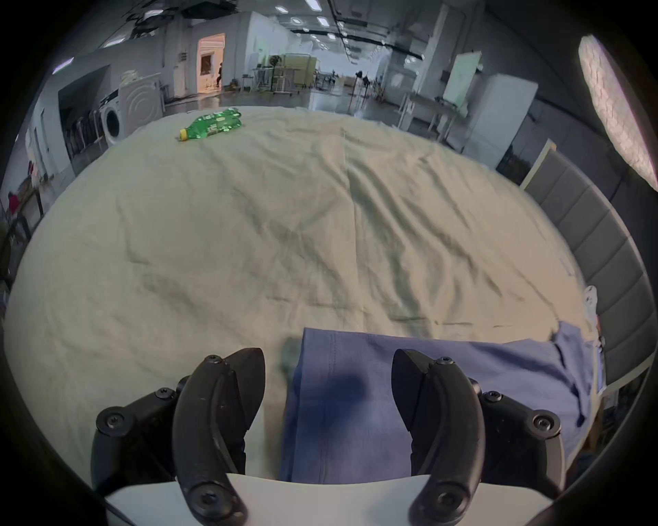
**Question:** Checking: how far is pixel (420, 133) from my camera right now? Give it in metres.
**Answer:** Roughly 2.977 m from the viewpoint.

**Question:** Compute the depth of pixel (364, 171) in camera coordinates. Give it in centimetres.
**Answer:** Pixel (364, 171) sits about 29.9 cm away.

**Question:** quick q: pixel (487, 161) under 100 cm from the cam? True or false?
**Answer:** false

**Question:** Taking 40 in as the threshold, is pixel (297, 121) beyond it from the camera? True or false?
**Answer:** false

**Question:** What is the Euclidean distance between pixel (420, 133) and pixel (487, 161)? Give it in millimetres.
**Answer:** I'd say 1611 mm.

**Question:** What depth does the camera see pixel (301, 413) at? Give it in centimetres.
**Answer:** That's 9.5 cm.

